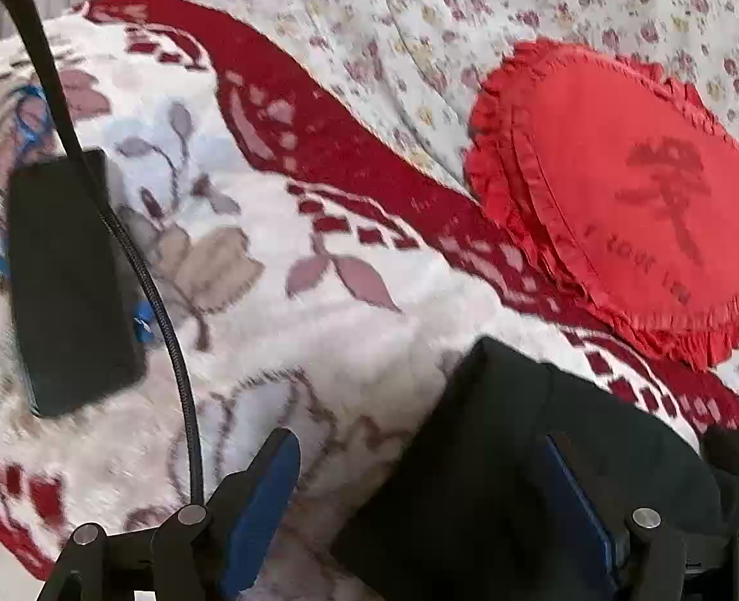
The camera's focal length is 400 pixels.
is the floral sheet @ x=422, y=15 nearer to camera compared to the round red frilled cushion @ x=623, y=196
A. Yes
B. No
B
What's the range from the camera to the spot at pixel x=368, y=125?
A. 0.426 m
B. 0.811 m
A
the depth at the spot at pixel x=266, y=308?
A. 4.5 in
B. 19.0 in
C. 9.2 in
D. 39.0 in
C
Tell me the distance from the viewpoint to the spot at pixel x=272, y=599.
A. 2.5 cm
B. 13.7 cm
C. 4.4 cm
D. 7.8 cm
B
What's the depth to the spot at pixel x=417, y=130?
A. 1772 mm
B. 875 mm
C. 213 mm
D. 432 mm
D
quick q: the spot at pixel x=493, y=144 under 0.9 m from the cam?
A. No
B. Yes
B
